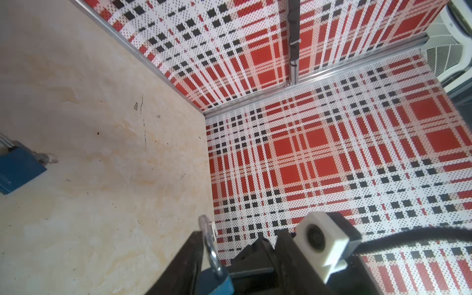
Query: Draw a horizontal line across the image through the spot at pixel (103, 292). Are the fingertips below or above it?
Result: above
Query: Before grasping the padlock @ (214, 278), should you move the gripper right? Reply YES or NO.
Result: NO
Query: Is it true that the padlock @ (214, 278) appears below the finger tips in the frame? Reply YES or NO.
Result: YES
